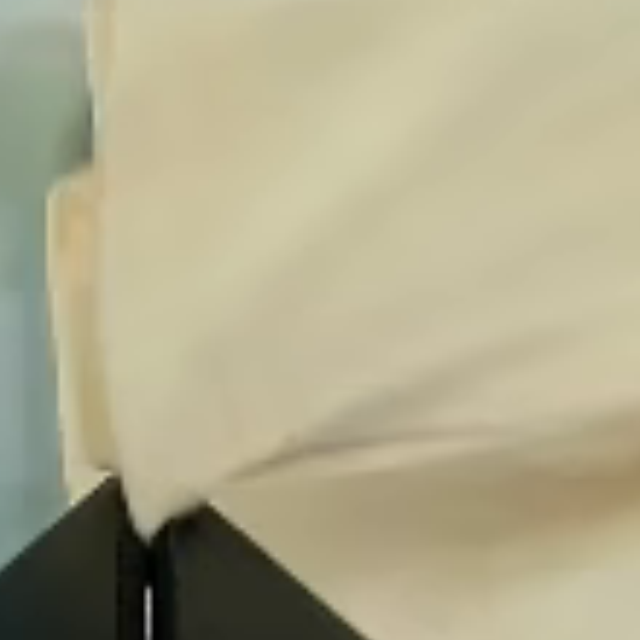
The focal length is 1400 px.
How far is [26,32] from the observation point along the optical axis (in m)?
0.228

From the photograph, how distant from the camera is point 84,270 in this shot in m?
0.239

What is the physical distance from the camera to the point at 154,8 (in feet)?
0.773

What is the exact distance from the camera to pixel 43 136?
0.233 metres

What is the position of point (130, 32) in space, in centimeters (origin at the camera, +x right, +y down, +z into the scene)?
(-3.2, -4.9, 23.4)

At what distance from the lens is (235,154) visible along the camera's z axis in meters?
0.241

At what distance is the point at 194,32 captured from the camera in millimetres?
238

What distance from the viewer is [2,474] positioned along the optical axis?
244mm

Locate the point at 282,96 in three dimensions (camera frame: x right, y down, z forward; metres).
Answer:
(-0.007, -0.039, 0.243)

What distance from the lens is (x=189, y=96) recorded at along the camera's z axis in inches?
9.37

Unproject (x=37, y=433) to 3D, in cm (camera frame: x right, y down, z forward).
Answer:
(-5.0, 2.0, 24.5)

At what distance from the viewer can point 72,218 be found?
23.6 centimetres
